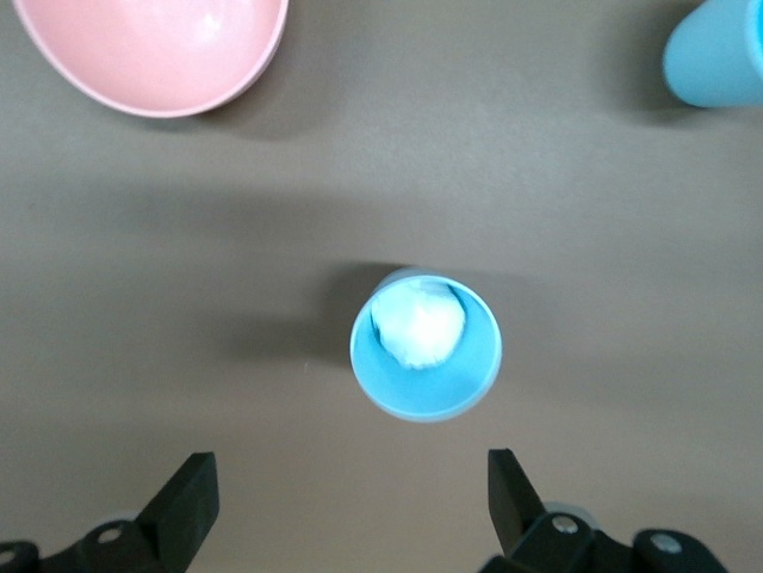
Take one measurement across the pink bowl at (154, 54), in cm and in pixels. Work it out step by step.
Actual size ≈ 11.3 cm
Edges: (47, 59), (271, 59)
Apparent size = 271 - 47 = 224 px
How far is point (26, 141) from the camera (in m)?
0.28
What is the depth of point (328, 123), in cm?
28.0
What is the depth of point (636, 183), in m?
0.29
